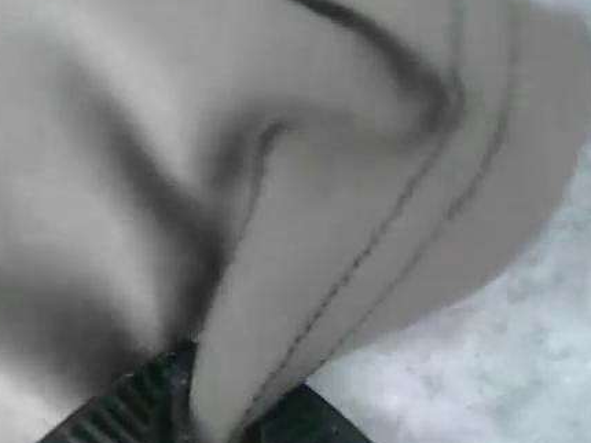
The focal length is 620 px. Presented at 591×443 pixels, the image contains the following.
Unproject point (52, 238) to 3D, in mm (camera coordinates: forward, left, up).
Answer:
(117, 47, -3)

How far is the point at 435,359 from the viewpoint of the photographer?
4.82 inches

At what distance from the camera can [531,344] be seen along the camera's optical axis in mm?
121

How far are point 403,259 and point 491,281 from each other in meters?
0.02

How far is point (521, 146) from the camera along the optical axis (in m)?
0.10

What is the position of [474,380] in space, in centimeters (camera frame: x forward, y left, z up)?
(12.5, -3.6, -3.2)

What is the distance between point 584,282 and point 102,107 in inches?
3.58

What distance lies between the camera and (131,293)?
0.12m

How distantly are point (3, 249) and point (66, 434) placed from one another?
0.04m

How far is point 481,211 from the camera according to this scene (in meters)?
0.10

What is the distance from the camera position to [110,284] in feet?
0.40

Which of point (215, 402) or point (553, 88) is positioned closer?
point (553, 88)

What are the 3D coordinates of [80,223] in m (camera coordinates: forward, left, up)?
(0.116, 0.041, 0.000)

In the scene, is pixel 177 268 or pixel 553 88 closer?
pixel 553 88

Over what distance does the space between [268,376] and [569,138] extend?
6.5cm

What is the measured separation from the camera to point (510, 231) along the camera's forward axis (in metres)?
0.11

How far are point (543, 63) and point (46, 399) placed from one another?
0.11 m

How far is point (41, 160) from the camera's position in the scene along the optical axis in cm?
11.1

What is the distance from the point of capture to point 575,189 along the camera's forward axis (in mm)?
104
